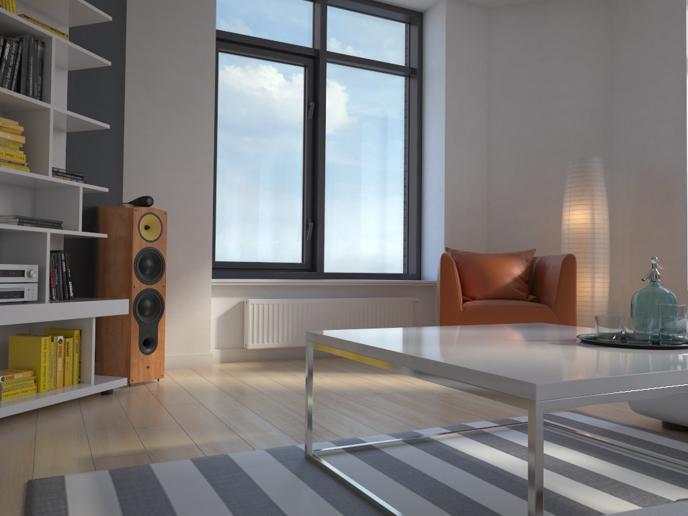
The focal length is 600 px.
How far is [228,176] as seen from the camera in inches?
183

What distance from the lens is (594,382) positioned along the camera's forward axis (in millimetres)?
1166

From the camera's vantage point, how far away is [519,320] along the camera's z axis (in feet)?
12.6

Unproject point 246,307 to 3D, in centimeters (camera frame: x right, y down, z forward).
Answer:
(-70, 36, 428)

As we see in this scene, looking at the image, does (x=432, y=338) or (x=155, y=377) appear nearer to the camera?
(x=432, y=338)

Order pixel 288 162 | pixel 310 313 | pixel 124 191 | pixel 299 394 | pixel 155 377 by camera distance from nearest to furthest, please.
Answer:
pixel 299 394
pixel 155 377
pixel 124 191
pixel 310 313
pixel 288 162

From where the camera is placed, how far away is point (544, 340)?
1.85m

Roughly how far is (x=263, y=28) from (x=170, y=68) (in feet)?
3.63

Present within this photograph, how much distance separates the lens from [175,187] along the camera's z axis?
4.01 meters

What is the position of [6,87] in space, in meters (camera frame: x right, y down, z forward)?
(-1.53, -0.77, 2.69)

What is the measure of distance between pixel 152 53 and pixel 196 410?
2455 millimetres

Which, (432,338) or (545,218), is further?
(545,218)

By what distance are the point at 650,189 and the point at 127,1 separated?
3.98 m

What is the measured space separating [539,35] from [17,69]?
4086 mm

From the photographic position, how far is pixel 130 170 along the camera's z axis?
388 cm

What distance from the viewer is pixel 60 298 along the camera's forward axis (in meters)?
2.99

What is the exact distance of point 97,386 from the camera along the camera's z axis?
298 centimetres

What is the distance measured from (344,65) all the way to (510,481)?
160 inches

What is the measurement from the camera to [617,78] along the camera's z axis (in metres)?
4.85

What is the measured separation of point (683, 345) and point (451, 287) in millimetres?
2281

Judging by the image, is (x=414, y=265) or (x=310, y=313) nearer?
(x=310, y=313)

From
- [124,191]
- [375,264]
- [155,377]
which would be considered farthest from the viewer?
[375,264]

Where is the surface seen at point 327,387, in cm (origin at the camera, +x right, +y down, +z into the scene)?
(-9, 74, 339)
